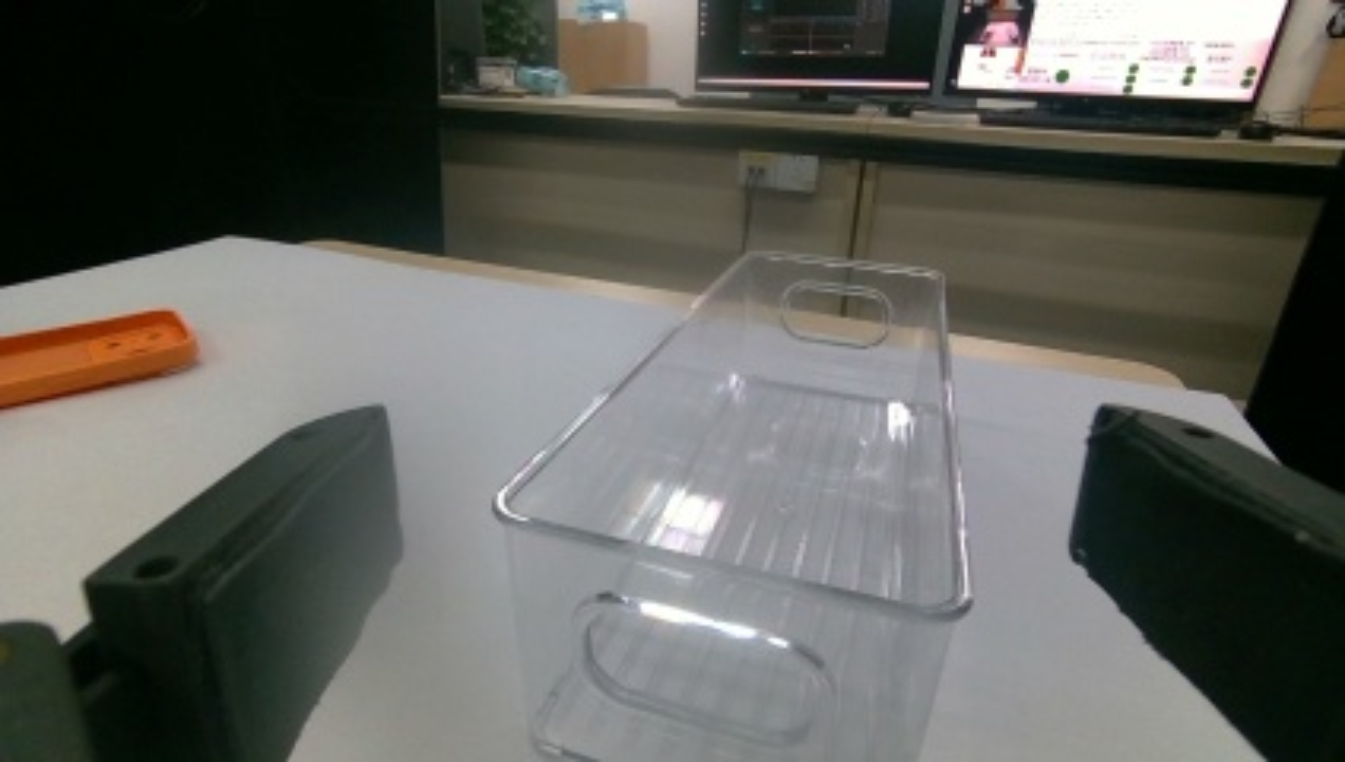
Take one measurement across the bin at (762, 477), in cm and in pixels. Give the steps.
True span ≈ 10.1 cm
Edge pixels: (493, 508), (962, 508)
Apparent span = 962 - 493 = 469 px
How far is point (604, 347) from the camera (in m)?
0.43
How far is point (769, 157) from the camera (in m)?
1.49
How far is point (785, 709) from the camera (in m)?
0.14
